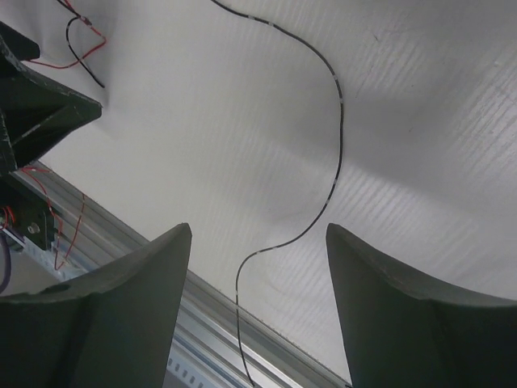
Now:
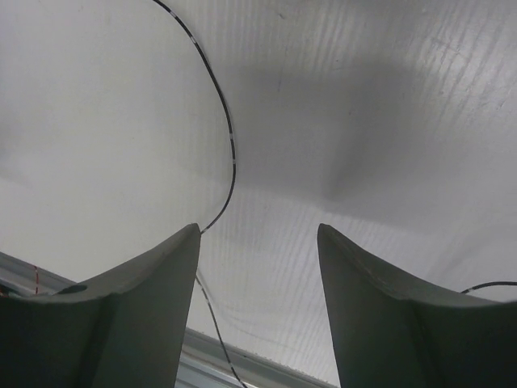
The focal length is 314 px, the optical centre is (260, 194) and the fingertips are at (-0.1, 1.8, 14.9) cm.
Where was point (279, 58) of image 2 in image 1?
[365, 72]
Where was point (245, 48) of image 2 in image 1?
[339, 56]
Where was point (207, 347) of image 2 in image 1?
[223, 309]
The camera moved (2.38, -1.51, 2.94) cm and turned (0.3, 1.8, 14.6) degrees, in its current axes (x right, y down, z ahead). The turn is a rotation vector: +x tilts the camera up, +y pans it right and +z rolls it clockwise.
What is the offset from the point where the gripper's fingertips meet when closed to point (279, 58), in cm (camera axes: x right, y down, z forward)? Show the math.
Same point in image 1: (365, 72)
Lens distortion: small
Without the rotation = (365, 72) rotated by (-0.3, -1.8, -14.6) degrees = (321, 54)
Shift in x = 321 - 279 = 42 px
Pixels from centre = 321 - 260 = 61 px
Depth = (focal length * move right - pixels from centre * move ahead) / shift = (314 * 2.38 - 61 * 2.94) / 42 = (747.32 - 179.34) / 42 = 567.98 / 42 = 13.5 cm
Right of the camera = (x - centre x) * depth / focal length = (279 - 260) * 13.5 / 314 = 0.8 cm
Down from the camera = (y - centre y) * depth / focal length = (58 - 194) * 13.5 / 314 = -5.8 cm
From the fingertips = (right, down, depth) - fingertips = (0.8, -5.8, 13.5) - (-0.1, 1.8, 14.9) = (0.9, -7.6, -1.4) cm
Between the fingers? no
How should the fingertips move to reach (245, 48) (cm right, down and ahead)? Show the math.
Same point in image 1: (339, 56)
Lens distortion: small
Without the rotation = (339, 56) rotated by (-0.3, -1.8, -14.6) degrees = (292, 45)
Shift in x = 292 - 245 = 47 px
Pixels from centre = 292 - 260 = 32 px
Depth = (focal length * move right - pixels from centre * move ahead) / shift = (314 * 2.38 - 32 * 2.94) / 47 = (747.32 - 94.08) / 47 = 653.24 / 47 = 13.9 cm
Right of the camera = (x - centre x) * depth / focal length = (245 - 260) * 13.9 / 314 = -0.7 cm
Down from the camera = (y - centre y) * depth / focal length = (48 - 194) * 13.9 / 314 = -6.5 cm
From the fingertips = (right, down, depth) - fingertips = (-0.7, -6.5, 13.9) - (-0.1, 1.8, 14.9) = (-0.6, -8.3, -1.0) cm
Between the fingers? no
